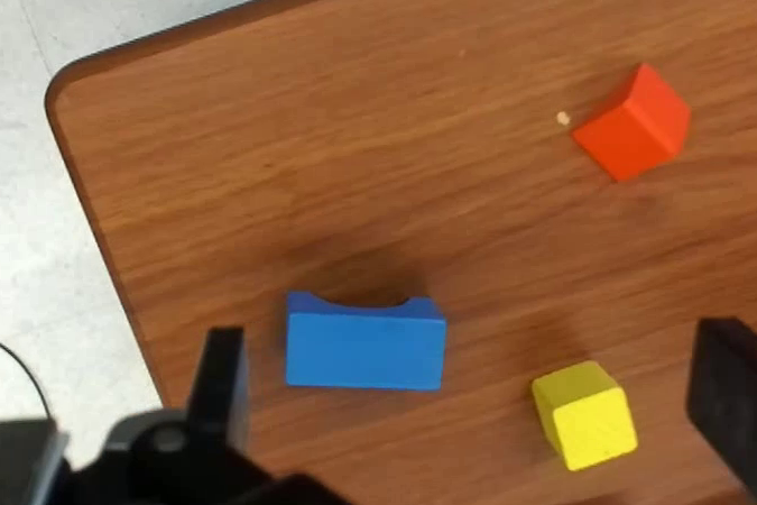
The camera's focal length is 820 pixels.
Relative to the camera, the blue block @ x=370, y=348 sits at a depth of 12 inches.
